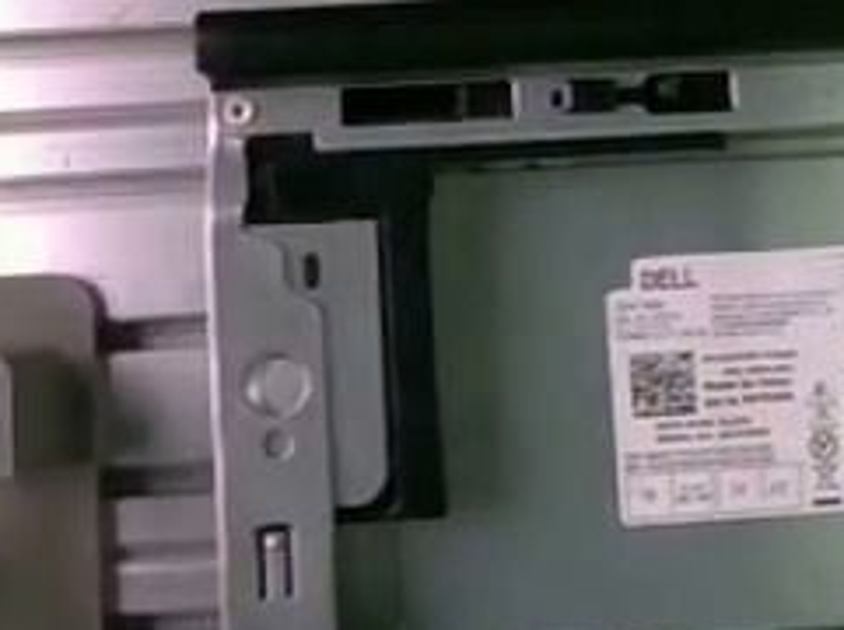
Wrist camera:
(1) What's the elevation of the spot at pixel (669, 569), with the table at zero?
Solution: 15.3 centimeters
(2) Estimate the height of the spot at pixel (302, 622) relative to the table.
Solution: 16.6 centimeters
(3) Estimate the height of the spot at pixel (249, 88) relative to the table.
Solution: 16.4 centimeters
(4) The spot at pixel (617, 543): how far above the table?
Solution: 15.3 centimeters
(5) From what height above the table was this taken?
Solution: 37.6 centimeters
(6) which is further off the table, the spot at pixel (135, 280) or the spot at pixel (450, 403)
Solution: the spot at pixel (450, 403)
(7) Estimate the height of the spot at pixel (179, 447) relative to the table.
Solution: 0.0 centimeters
